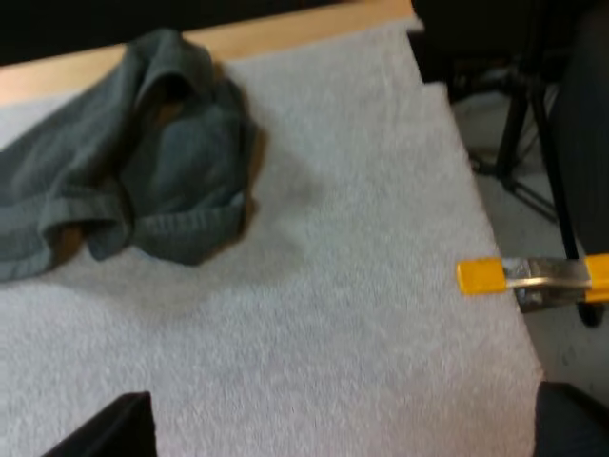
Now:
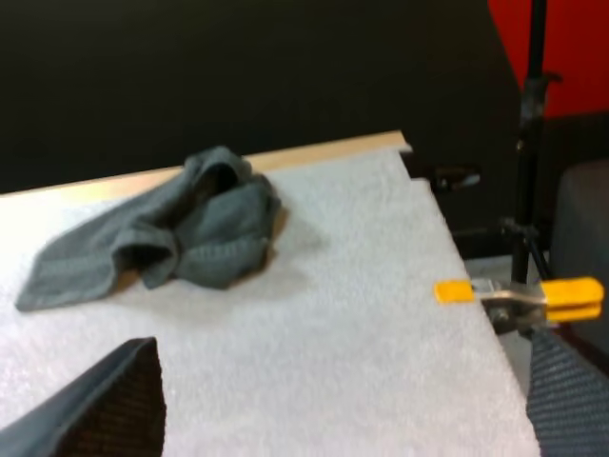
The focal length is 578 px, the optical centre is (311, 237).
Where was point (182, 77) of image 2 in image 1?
out of view
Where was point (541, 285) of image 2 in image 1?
[586, 261]
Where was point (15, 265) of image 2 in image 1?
out of view
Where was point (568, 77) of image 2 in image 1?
out of view
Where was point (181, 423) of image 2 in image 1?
out of view
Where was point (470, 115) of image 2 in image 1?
out of view
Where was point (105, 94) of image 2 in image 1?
out of view
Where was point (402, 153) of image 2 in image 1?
[411, 35]
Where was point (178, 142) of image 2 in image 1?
out of view
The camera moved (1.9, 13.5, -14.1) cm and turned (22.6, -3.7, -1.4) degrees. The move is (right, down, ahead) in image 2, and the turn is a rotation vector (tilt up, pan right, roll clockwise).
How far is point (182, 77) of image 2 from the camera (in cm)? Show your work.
Same point in image 1: out of view, so can't triangulate
Depth by eye ~ 113.8 cm
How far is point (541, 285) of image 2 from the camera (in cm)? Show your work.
Same point in image 1: (586, 261)
Lens distortion: small
Without the rotation = (586, 261) rotated by (-22.6, 3.7, 1.4) degrees = (663, 521)
Shift in y = 521 - 285 = 236 px
Pixels from centre = 521 - 237 = 284 px
Depth = (focal length * move down - pixels from centre * move ahead) / shift = (578 * 13.5 - 284 * (-14.1)) / 236 = (7803 - (-4004.4)) / 236 = 11807.4 / 236 = 50.0 cm
